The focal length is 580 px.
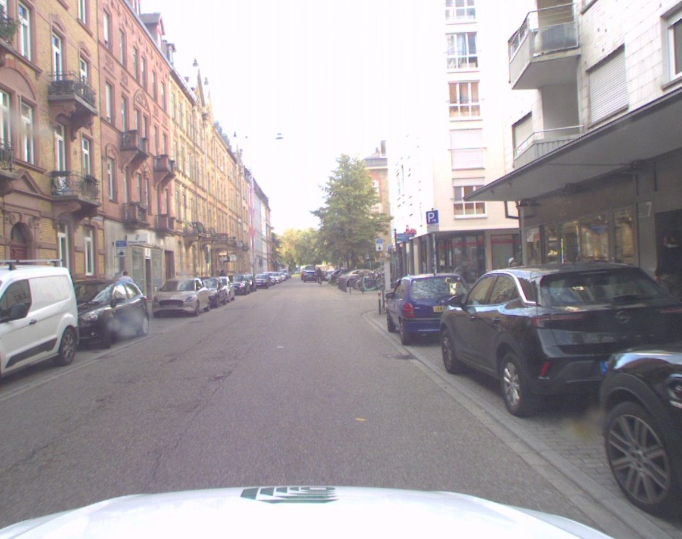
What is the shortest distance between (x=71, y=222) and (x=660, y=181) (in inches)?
751

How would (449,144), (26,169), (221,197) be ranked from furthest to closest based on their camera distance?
(221,197), (449,144), (26,169)

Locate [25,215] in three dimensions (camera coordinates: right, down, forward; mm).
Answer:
(-10279, -1740, 17675)

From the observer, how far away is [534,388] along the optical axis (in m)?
5.74

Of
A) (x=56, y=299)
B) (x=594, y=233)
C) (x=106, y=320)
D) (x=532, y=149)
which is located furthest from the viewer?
(x=594, y=233)

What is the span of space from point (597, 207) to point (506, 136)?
5.90m

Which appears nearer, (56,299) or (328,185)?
(56,299)

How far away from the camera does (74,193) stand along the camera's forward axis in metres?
21.7

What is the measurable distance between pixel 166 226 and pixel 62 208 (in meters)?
13.8

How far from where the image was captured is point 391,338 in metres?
13.2

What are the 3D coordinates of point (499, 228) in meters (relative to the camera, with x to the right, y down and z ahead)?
(8.70, -2.31, 33.74)

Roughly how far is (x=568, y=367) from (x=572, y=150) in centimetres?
767

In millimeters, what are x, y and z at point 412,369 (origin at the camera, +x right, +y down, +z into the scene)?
(1027, 1501, 8946)

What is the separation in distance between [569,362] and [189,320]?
1625 cm

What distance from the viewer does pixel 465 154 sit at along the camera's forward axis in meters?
33.7

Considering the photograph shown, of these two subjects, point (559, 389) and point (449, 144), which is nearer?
point (559, 389)

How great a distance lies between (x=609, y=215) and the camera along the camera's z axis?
14.6m

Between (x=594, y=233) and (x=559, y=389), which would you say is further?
(x=594, y=233)

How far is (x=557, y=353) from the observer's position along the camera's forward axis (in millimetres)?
5715

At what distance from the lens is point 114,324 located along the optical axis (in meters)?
12.6

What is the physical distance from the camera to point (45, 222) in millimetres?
19108

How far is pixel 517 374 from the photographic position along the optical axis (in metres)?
5.95

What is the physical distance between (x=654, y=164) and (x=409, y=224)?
29267mm
